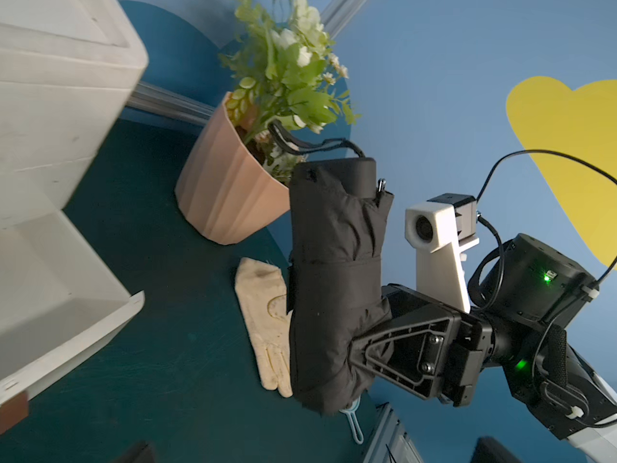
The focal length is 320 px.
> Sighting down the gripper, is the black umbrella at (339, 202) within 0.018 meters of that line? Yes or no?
No.
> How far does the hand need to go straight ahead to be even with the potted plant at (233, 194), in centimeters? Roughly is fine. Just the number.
41
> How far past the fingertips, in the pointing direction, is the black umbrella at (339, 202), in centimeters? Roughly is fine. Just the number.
12
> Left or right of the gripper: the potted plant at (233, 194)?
left
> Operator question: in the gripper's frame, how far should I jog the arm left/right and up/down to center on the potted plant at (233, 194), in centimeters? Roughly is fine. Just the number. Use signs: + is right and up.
[-13, -6]
